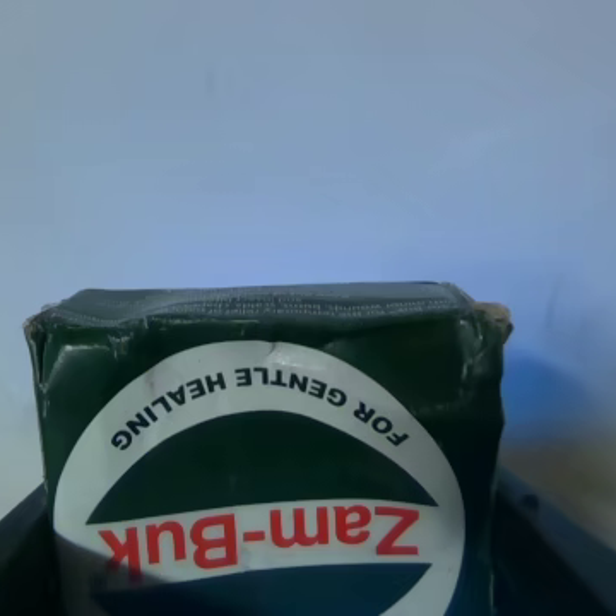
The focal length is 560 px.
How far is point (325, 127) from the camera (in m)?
0.14
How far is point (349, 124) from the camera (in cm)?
13.6
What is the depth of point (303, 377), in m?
0.07
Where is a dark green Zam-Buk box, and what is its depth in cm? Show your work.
Pixel: (272, 416)
Endpoints: (43, 450), (497, 450)
Apparent span = 497 - 43 = 454 px
True span ≈ 6.0 cm
Distance = focal length * true span / apparent span = 560 * 6.0 / 454 = 7.4 cm
